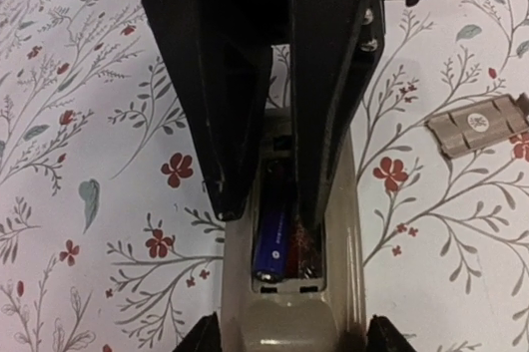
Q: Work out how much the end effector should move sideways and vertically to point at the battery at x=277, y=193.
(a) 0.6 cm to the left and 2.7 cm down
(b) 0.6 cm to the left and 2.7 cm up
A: (b) 0.6 cm to the left and 2.7 cm up
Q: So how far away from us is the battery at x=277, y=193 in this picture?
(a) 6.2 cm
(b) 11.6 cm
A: (b) 11.6 cm
